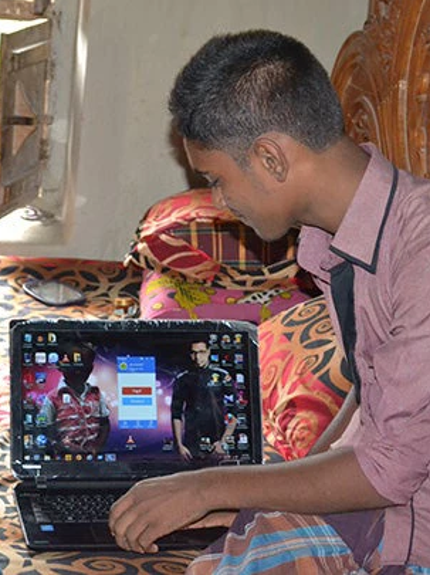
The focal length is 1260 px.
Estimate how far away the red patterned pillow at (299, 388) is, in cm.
270.9
